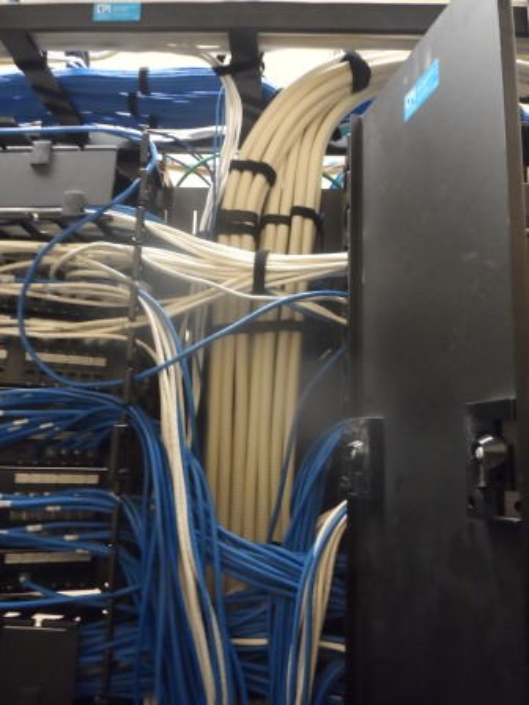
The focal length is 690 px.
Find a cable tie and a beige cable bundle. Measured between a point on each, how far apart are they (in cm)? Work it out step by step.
Cable tie: at (266, 328), depth ≈ 76.8 cm
Beige cable bundle: at (273, 356), depth ≈ 77.1 cm
Difference in the image plane ≈ 3.2 cm
Depth difference = 77.1 - 76.8 = 0.3 cm
Straight-line distance = √(difference in the image plane² + depth difference²) = √(3.2² + 0.3²) = 3.2 cm
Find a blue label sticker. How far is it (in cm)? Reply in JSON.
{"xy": [422, 90], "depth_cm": 54.2}
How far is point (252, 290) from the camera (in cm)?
72.8
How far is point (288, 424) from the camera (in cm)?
75.8
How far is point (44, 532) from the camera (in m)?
0.683
